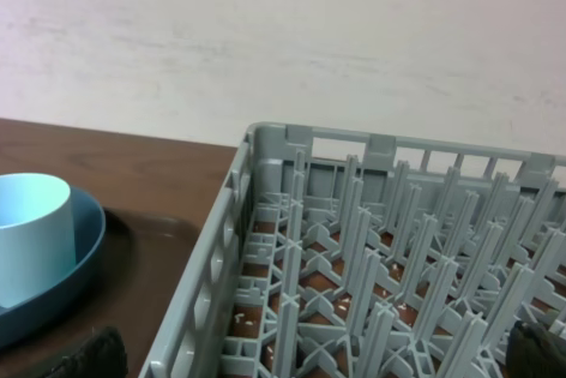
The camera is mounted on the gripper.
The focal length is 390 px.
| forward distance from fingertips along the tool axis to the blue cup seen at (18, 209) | 19.5 centimetres. |
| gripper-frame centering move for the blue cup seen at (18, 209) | 22.1 centimetres to the left and 4.7 centimetres down. |
